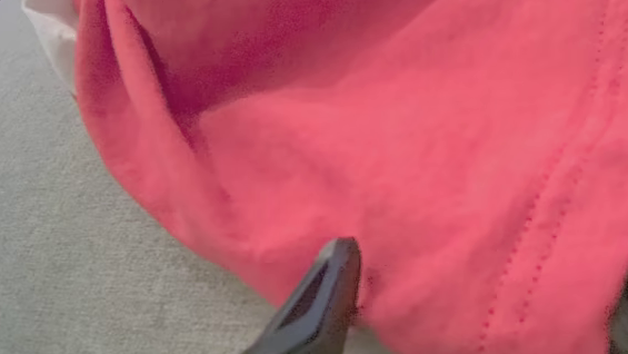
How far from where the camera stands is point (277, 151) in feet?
0.448

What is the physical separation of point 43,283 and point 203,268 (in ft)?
0.236

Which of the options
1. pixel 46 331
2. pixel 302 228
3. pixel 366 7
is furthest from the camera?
pixel 46 331

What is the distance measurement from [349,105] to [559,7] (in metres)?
0.053

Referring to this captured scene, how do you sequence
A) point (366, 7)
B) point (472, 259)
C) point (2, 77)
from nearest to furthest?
point (472, 259), point (366, 7), point (2, 77)

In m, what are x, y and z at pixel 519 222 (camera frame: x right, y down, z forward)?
(0.035, 0.008, 0.090)

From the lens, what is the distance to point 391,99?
12.8 cm

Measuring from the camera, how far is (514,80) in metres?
0.111

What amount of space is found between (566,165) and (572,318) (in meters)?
0.029

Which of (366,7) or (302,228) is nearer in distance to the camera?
(302,228)

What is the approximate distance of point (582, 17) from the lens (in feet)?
0.345

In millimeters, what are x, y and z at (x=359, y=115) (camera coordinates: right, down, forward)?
(11, -14, 130)

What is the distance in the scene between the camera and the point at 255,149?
0.465 feet

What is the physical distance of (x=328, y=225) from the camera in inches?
4.71

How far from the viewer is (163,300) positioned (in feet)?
0.517

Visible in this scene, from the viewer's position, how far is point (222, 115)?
0.152m

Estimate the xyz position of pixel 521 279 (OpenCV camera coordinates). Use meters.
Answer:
(0.033, 0.017, 0.084)

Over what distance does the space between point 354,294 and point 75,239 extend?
130 mm

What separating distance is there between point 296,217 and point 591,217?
64 millimetres

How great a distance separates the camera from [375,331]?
0.102 metres

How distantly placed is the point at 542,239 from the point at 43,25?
0.154 meters

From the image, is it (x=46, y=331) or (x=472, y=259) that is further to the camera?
(x=46, y=331)

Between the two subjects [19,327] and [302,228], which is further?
[19,327]
